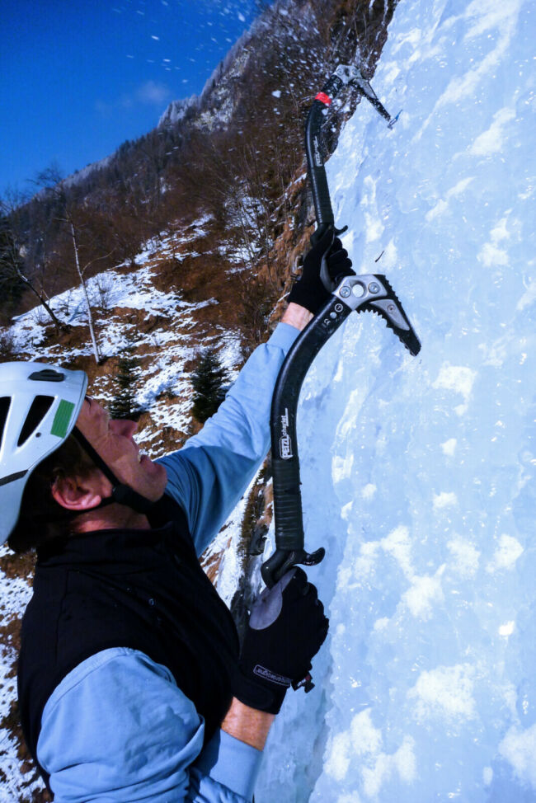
The depth of the black jacket is 654 mm.
Seen from the camera, the light blue sleeve at (228, 443) lies at a depth of 1040 mm.
In the depth comparison of the black glove at (280, 641) and the black helmet strap, the closer one is the black glove.
The real-world distance between the black jacket at (127, 616) and the glove cuff at (260, 692) is approximately 188 mm.
